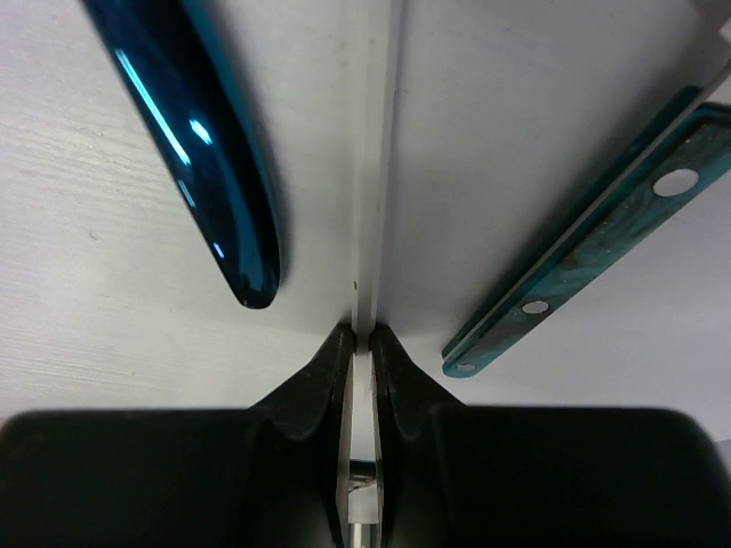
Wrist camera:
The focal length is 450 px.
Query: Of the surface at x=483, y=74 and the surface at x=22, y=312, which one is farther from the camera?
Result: The surface at x=22, y=312
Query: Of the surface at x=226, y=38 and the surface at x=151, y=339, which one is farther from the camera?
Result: The surface at x=151, y=339
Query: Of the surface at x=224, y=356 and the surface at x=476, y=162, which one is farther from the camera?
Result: The surface at x=224, y=356
